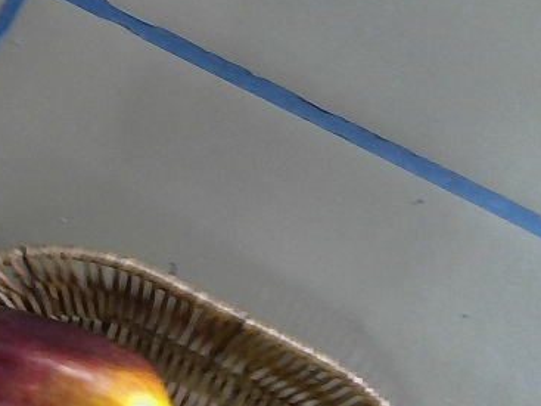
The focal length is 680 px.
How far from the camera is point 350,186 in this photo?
1.202 ft

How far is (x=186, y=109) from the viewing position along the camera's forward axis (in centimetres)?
36.1

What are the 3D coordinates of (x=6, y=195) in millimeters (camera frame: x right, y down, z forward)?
(-140, -4, 350)

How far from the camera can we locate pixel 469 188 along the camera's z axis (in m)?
0.371

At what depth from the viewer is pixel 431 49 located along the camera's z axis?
373 mm

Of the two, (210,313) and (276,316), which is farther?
(276,316)

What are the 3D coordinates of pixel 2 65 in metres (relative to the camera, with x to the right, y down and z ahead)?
(-0.143, -0.074, 0.353)

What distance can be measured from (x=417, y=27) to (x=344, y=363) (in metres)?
0.181

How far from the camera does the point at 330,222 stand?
0.365 m

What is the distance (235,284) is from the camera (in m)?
0.358

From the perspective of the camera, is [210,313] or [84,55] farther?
[84,55]

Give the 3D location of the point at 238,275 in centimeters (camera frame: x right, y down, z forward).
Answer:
(-1.7, 3.8, 35.9)

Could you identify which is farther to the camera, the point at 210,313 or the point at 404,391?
the point at 404,391

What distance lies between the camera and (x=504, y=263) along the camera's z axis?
0.371m

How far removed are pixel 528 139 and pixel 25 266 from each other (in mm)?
265

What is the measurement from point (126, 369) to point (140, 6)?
7.46 inches

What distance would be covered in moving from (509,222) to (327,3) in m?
0.149

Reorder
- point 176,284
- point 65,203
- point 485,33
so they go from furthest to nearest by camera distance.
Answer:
point 485,33, point 65,203, point 176,284

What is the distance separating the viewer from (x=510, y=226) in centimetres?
37.3

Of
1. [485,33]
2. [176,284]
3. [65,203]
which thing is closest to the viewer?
[176,284]

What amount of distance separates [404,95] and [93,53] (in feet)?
0.546

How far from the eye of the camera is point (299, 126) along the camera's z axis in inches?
14.39

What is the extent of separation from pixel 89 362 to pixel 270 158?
0.141 m
